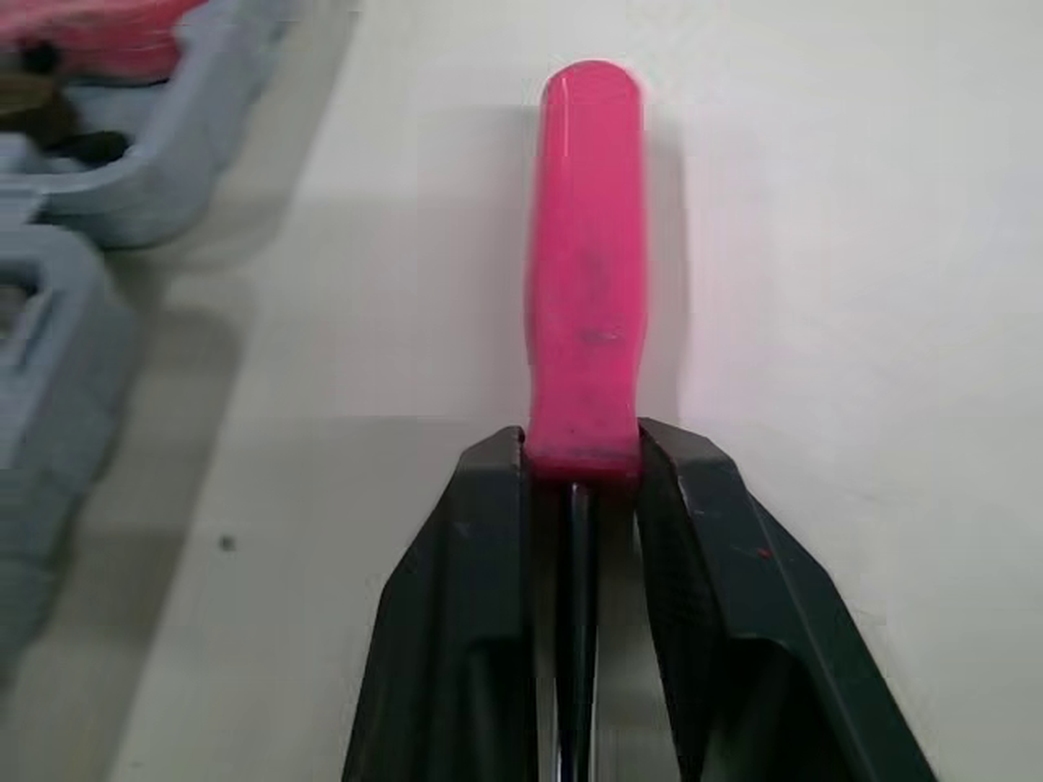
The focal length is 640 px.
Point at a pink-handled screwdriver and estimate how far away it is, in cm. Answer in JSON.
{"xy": [587, 263], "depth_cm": 9.5}
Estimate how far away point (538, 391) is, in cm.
8.8
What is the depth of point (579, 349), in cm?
9.0
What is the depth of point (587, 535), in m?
0.083
